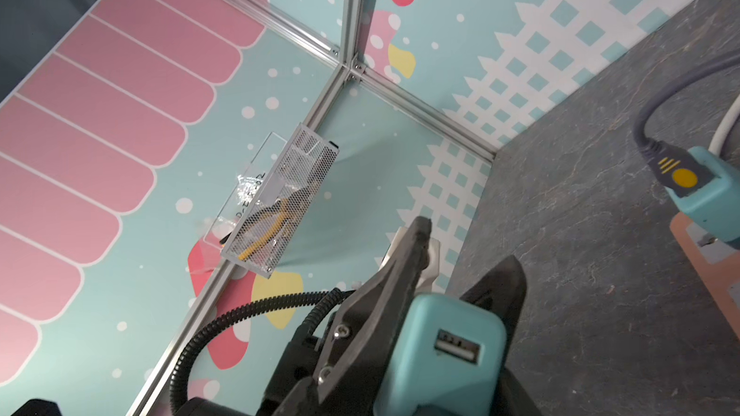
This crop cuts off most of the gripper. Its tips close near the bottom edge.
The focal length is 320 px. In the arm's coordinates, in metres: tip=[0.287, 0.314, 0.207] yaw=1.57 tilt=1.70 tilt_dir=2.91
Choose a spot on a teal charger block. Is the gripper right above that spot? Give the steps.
Teal charger block: at (730, 208)
Where the gripper would land: (400, 402)
Gap right in the image: about 0.121 m
Gap up in the image: about 0.081 m
Image right, in the arm's axes = (cos(yaw), sin(yaw)) = (cos(1.57), sin(1.57)) = (0.001, 1.000)
Image up, in the arm's axes = (-sin(yaw), cos(yaw)) = (-1.000, 0.001)
Move = gap right * image right + gap up * image up = 0.121 * (0.001, 1.000) + 0.081 * (-1.000, 0.001) = (-0.081, 0.121) m
Target = tip + move = (0.287, 0.314) + (-0.081, 0.121) = (0.206, 0.435) m
Length of the move = sqrt((-0.081)^2 + 0.121^2) = 0.146 m
Lined up (within 0.02 m)? 0.146 >= 0.02, so no
